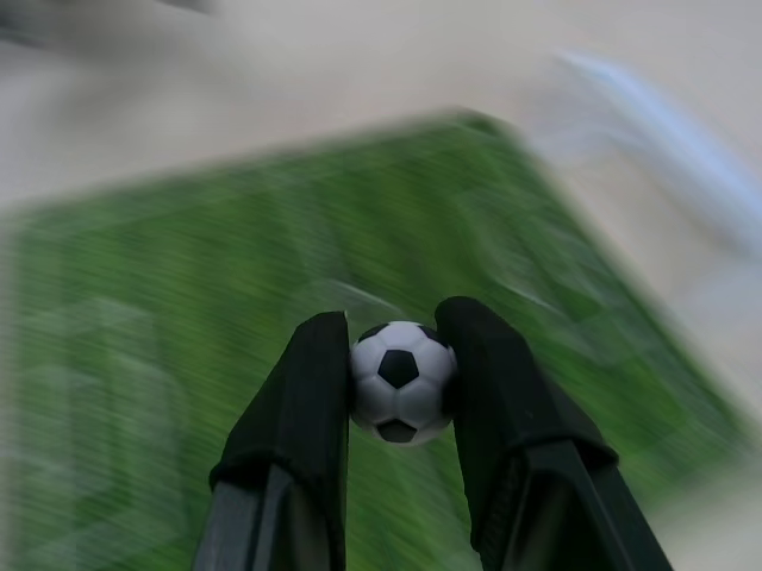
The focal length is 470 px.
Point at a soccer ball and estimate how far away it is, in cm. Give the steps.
Pixel: (401, 381)
Opposite edges: (403, 321), (403, 445)
Apparent size = 445 - 321 = 124 px
Physical size ≈ 2.3 cm
Distance = focal length * physical size / apparent size = 470 * 2.3 / 124 = 8.7 cm
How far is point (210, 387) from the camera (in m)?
0.171
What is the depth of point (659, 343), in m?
0.198
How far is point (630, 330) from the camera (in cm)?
20.2
